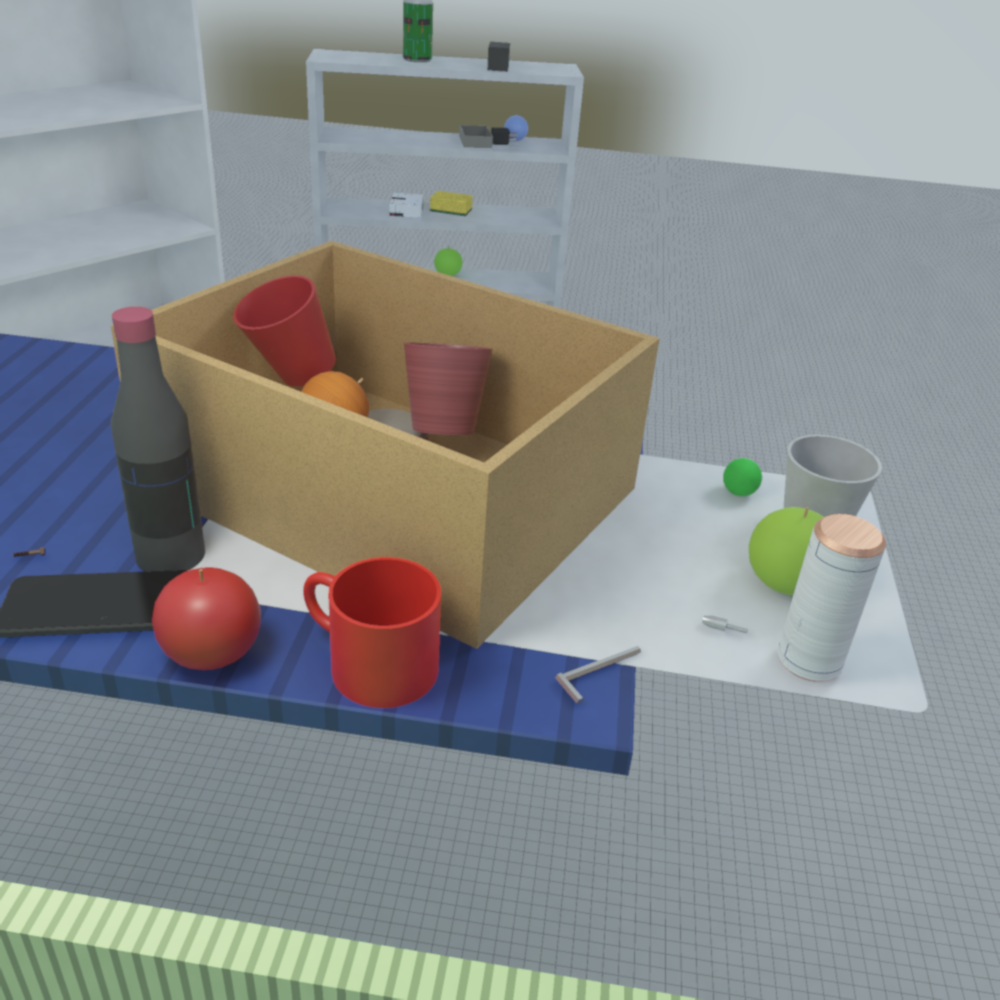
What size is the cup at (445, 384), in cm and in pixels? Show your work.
True size: about 8.9 cm
Edges: (442, 434), (448, 344)
Size in pixels = sqrt((448 - 442)^2 + (434 - 344)^2) = 90 px
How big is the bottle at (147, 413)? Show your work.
True size: about 23.0 cm
Edges: (132, 306), (170, 569)
Size in pixels = sqrt((170 - 132)^2 + (569 - 306)^2) = 266 px
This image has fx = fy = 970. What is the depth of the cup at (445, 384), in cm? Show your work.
Distance from the camera = focal length * true size / size in pixels = 970 * 8.9 / 90 = 95.9 cm
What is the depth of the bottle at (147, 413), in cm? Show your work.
Distance from the camera = focal length * true size / size in pixels = 970 * 23.0 / 266 = 83.9 cm
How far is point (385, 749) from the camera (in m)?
1.627
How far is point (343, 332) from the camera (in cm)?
111.8
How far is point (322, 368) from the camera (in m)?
0.979
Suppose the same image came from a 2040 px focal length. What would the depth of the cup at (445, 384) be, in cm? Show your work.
Distance from the camera = focal length * true size / size in pixels = 2040 * 8.9 / 90 = 201.7 cm
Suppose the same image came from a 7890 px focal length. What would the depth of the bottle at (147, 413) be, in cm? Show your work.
Distance from the camera = focal length * true size / size in pixels = 7890 * 23.0 / 266 = 682.2 cm
